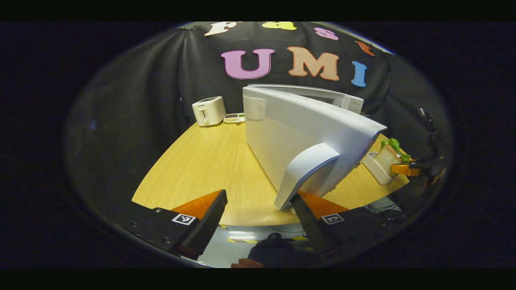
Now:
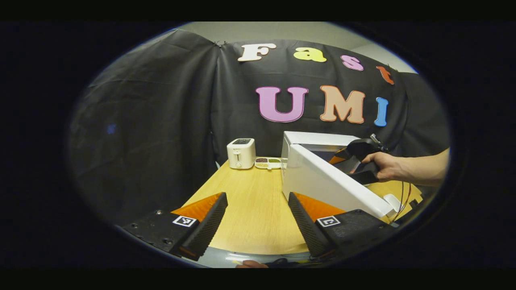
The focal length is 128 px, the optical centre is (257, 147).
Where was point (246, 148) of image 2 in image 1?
[211, 104]
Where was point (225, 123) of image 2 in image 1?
[193, 87]
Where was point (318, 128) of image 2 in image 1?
[287, 82]
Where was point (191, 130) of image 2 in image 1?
[158, 98]
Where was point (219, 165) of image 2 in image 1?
[189, 127]
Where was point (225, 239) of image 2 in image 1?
[185, 196]
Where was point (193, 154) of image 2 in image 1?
[163, 121]
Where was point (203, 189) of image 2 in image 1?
[170, 151]
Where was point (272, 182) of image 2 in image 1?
[240, 135]
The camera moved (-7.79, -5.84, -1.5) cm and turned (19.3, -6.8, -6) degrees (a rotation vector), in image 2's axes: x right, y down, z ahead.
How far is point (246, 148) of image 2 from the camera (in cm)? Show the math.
In image 1: (211, 104)
Lens distortion: too large to triangulate
Depth by eye: about 61.8 cm
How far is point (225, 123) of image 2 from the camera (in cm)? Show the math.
In image 1: (193, 87)
Lens distortion: too large to triangulate
Depth by eye: about 82.0 cm
